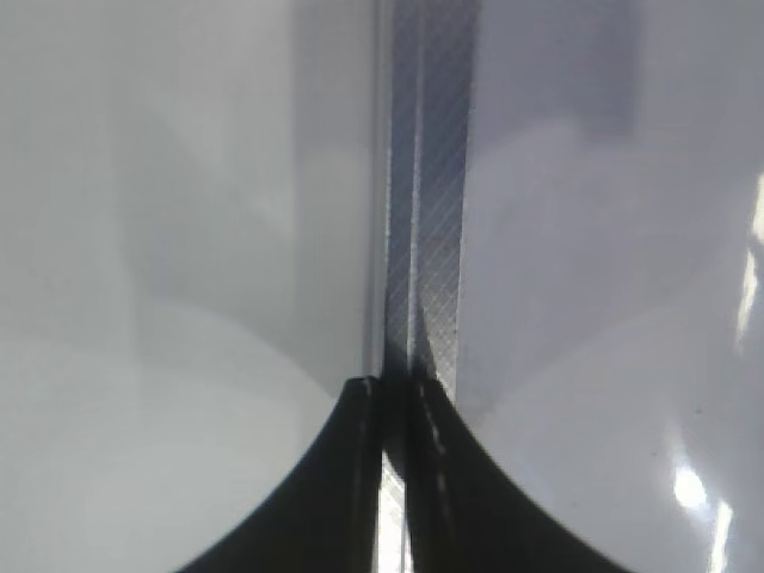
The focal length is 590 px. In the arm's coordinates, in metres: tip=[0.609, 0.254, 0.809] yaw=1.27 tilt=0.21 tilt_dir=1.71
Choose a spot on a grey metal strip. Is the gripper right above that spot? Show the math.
Grey metal strip: at (429, 215)
Going straight down, the gripper lands at: (388, 408)
Offset right in the picture ~ 0.004 m
Offset up in the picture ~ 0.043 m
Picture right, in the arm's axes = (cos(yaw), sin(yaw)) = (cos(1.27), sin(1.27)) = (0.296, 0.955)
Picture up, in the arm's axes = (-sin(yaw), cos(yaw)) = (-0.955, 0.296)
Move = offset right * picture right + offset up * picture up = 0.004 * (0.296, 0.955) + 0.043 * (-0.955, 0.296) = (-0.040, 0.017) m
Target = tip + move = (0.609, 0.254) + (-0.040, 0.017) = (0.569, 0.271) m
Length of the move = sqrt((-0.040)**2 + 0.017**2) = 0.043 m
Lined up (within 0.02 m)? 0.043 >= 0.02, so no
